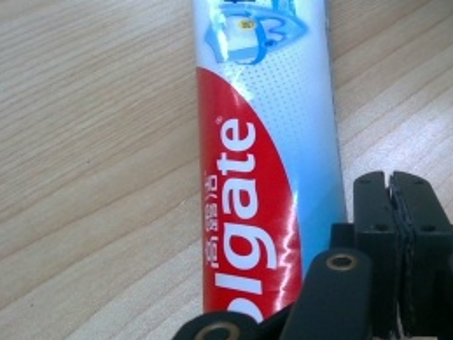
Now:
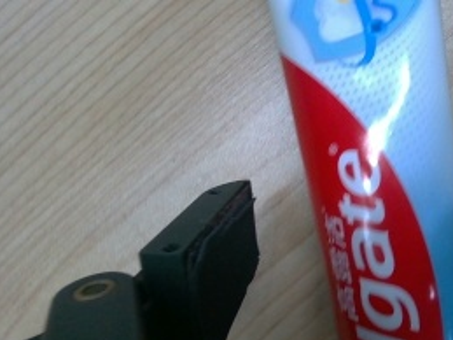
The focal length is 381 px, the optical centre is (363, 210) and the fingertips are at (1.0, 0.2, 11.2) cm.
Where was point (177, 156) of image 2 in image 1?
[93, 159]
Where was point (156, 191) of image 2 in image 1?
[63, 188]
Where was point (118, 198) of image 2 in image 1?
[19, 194]
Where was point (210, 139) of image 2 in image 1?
[129, 146]
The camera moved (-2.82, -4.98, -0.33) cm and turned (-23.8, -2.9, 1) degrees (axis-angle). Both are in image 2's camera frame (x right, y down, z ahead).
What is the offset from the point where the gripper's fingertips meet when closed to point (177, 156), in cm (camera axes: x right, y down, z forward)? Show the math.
In image 1: (93, 159)
Lens distortion: small
Corrected for the turn = (93, 159) rotated by (23.8, 2.9, -1) degrees = (80, -12)
Disparity in y = -12 - 156 = -168 px
Pixels from centre = -12 - 210 = -222 px
Depth = (focal length * move down - pixels from centre * move ahead) / disparity = (381 * (-4.98) - (-222) * (-0.33)) / (-168) = (-1897.38 - 73.26) / (-168) = -1970.64 / (-168) = 11.7 cm
Right of the camera = (x - centre x) * depth / focal length = (177 - 363) * 11.7 / 381 = -5.7 cm
Down from the camera = (y - centre y) * depth / focal length = (156 - 210) * 11.7 / 381 = -1.7 cm
Offset = (right, down, depth) - fingertips = (-5.7, -1.7, 11.7) - (1.0, 0.2, 11.2) = (-6.7, -1.9, 0.5) cm
Would the fingertips close on that exact spot? no
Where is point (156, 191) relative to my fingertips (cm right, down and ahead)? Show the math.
In image 1: (63, 188)
Lens distortion: small
Corrected for the turn = (63, 188) rotated by (23.8, 2.9, -1) degrees = (60, 25)
Disparity in y = 25 - 191 = -166 px
Pixels from centre = 25 - 210 = -185 px
Depth = (focal length * move down - pixels from centre * move ahead) / disparity = (381 * (-4.98) - (-185) * (-0.33)) / (-166) = (-1897.38 - 61.05) / (-166) = -1958.43 / (-166) = 11.8 cm
Right of the camera = (x - centre x) * depth / focal length = (156 - 363) * 11.8 / 381 = -6.4 cm
Down from the camera = (y - centre y) * depth / focal length = (191 - 210) * 11.8 / 381 = -0.6 cm
Offset = (right, down, depth) - fingertips = (-6.4, -0.6, 11.8) - (1.0, 0.2, 11.2) = (-7.4, -0.8, 0.6) cm
Would the fingertips close on that exact spot? no
